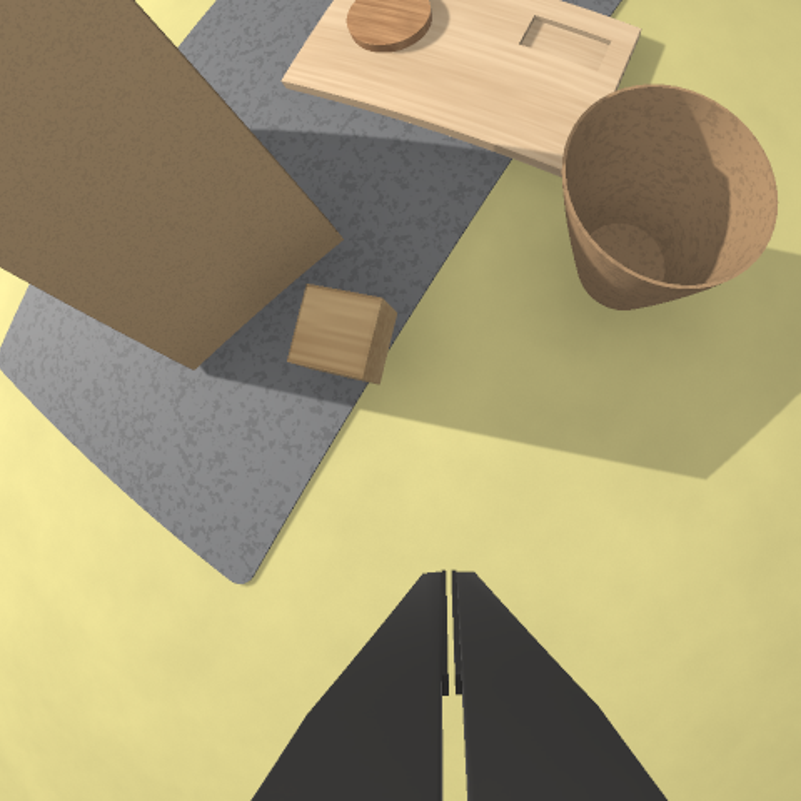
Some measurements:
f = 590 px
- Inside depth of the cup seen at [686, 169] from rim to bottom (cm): 9.6
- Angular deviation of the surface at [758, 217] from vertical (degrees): 6
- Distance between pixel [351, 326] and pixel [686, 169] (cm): 14.7
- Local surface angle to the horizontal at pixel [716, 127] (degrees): 85
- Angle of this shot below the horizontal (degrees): 78
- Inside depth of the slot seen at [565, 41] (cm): 0.4
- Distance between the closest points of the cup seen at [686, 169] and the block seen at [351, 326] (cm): 7.8
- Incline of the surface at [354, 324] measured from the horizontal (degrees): 0
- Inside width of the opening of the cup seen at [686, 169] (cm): 6.8
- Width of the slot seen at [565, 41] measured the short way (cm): 2.3
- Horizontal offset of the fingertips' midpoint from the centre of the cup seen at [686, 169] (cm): 12.6
